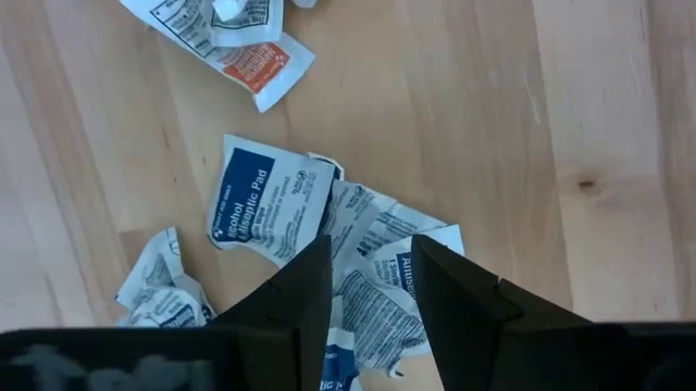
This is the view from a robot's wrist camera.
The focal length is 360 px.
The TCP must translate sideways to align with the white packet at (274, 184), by 4 centimeters left.
